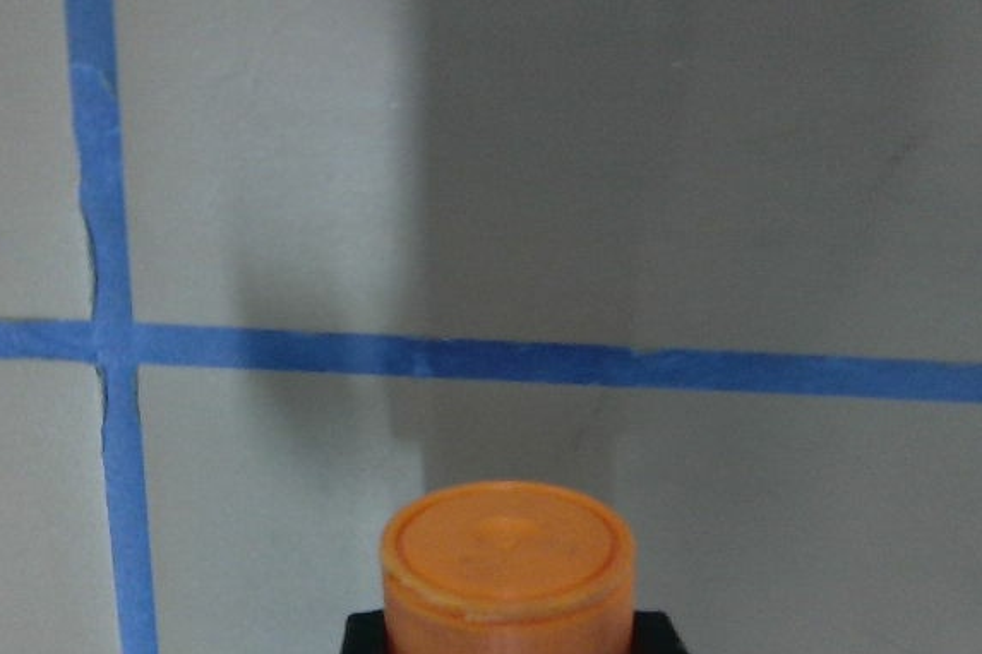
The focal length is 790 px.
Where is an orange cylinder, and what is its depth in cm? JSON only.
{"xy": [504, 574], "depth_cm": 13.2}
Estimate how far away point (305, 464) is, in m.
0.194
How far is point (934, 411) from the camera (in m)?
0.190
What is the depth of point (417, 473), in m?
0.195
